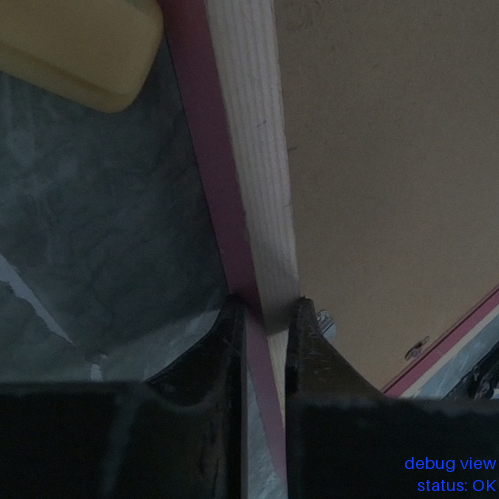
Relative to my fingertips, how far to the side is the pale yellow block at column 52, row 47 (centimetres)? left by 3.2 centimeters
